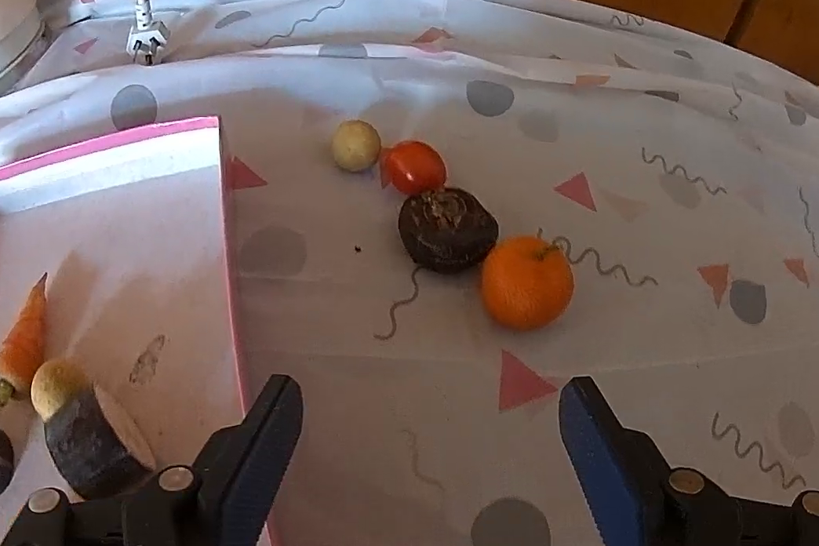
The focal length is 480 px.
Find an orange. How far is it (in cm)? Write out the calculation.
Position in the image: (526, 276)
Edge pixels: (480, 283), (573, 283)
Apparent size = 573 − 480 = 93 px
Physical size ≈ 3.8 cm
Distance from the camera = focal length × physical size ÷ apparent size = 480 × 3.8 ÷ 93 = 19.6 cm
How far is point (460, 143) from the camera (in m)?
0.270
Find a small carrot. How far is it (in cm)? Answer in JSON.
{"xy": [21, 354], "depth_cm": 13.8}
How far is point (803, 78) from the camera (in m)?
0.404
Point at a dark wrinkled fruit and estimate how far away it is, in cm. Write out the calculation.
Position in the image: (448, 230)
Edge pixels: (404, 245), (490, 214)
Apparent size = √((490 − 404)² + (245 − 214)²) = 91 px
Physical size ≈ 4.1 cm
Distance from the camera = focal length × physical size ÷ apparent size = 480 × 4.1 ÷ 91 = 21.6 cm
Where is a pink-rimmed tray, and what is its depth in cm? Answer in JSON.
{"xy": [125, 216], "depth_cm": 20.3}
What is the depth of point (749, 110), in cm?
30.6
